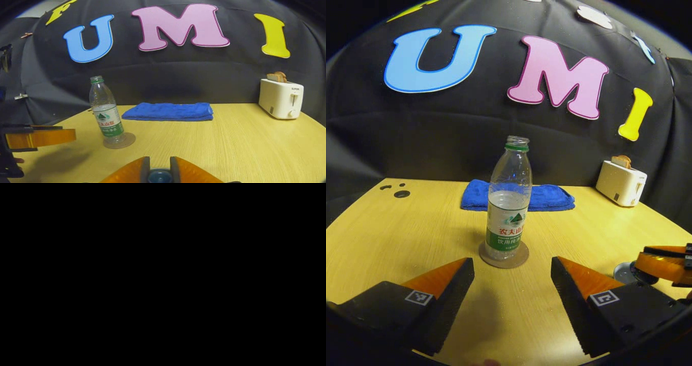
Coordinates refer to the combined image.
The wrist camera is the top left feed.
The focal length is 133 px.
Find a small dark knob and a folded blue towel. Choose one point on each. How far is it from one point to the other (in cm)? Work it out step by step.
Small dark knob: at (159, 178), depth: about 10.2 cm
Folded blue towel: at (168, 111), depth: about 54.7 cm
Offset in the image plane: about 7.5 cm
Depth offset = 54.7 - 10.2 = 44.5 cm
Straight-line distance = sqrt(offset in the image plane^2 + depth offset^2) = sqrt(7.5^2 + 44.5^2) = 45.1 cm
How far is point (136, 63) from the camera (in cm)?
57.2
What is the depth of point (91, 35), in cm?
51.8
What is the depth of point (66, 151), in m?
0.329
